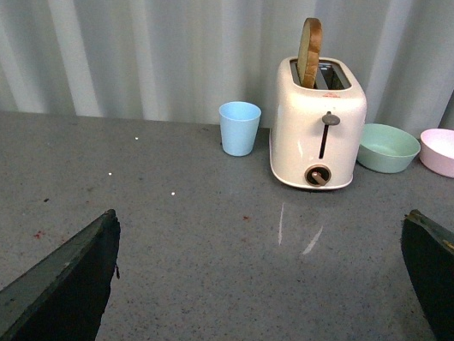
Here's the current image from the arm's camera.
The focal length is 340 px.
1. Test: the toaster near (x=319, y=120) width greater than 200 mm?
no
